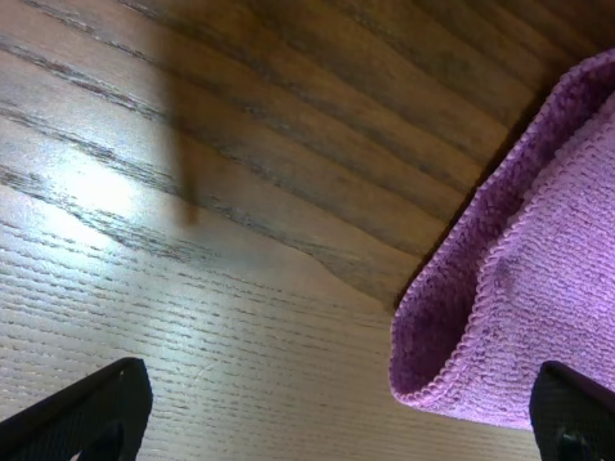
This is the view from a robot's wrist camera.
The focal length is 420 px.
Question: Give the sideways, vertical and forward/back distances from the fingertips to the cloth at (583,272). (in cm) No need to be exact. Format: JSON Use signs: + is left and up and forward.
Answer: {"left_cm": -8, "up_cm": 1, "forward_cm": 4}

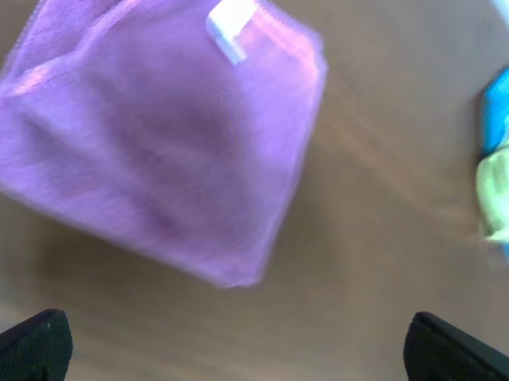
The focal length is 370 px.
Question: Give the sideways, vertical and forward/back distances from the fingertips to the cloth at (139,136). (in cm) No need to be exact. Format: JSON Positive means left and up and forward.
Answer: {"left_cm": 4, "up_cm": 2, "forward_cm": 10}

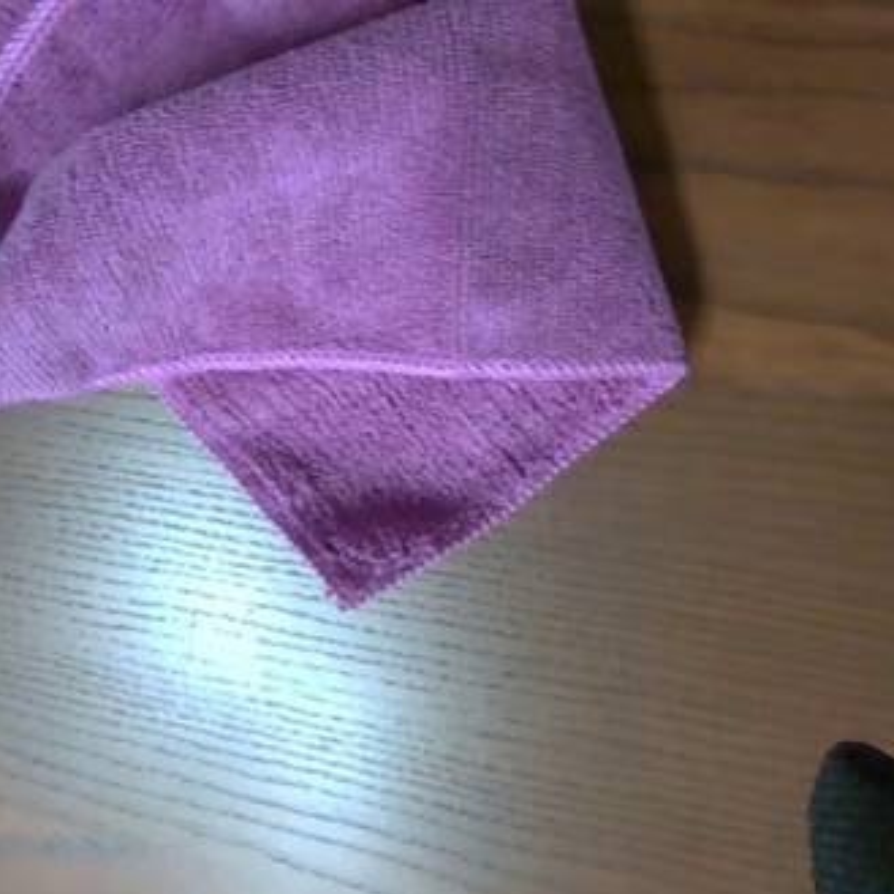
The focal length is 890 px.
Question: Give the sideways, vertical and forward/back distances from the fingertips to the cloth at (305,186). (in cm) No need to be exact. Format: JSON Use signs: + is left and up and forward.
Answer: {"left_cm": 1, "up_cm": 5, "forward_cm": 12}

